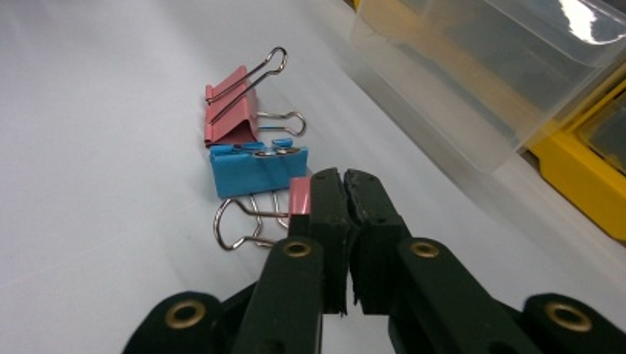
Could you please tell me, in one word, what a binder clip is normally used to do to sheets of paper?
Hold
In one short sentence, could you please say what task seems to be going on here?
The gripper seems to be picking up a binder clip from the white surface.
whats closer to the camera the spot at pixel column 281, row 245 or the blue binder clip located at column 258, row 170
the spot at pixel column 281, row 245
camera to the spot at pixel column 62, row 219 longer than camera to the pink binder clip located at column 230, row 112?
no
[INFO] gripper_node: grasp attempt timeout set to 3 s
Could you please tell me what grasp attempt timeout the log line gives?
3 s
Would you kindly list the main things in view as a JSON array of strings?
["pink binder clips", "blue binder clip", "black gripper", "clear plastic container", "yellow object", "white surface"]
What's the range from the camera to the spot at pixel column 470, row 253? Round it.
16 centimeters
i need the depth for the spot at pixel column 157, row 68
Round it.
20 centimeters
